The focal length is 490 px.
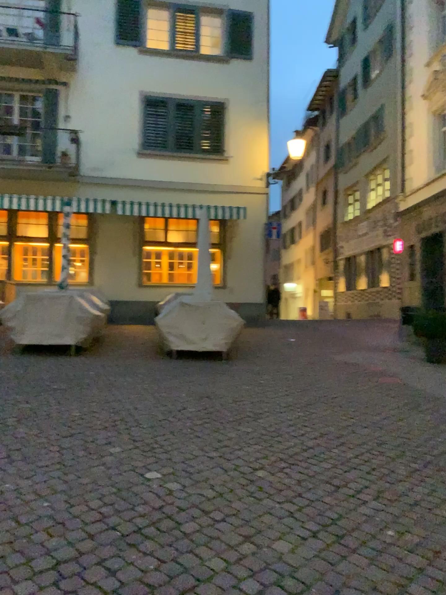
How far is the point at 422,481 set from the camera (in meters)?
3.39

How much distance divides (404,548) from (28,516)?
2.01 m

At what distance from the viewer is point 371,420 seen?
15.5 feet

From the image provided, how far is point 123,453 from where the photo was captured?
12.0 ft

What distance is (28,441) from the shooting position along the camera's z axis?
3766mm

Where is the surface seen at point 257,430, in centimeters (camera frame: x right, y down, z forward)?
(32, 122, 435)

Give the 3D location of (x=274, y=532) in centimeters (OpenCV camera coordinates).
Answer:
(28, 130, 266)

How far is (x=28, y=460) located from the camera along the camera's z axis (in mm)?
3432

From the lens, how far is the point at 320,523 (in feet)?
9.12

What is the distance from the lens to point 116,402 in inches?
192

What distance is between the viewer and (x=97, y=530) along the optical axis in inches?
102

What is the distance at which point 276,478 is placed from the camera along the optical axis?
3350 millimetres

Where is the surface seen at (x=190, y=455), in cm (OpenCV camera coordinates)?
(-24, 123, 368)

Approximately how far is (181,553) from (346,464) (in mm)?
1644
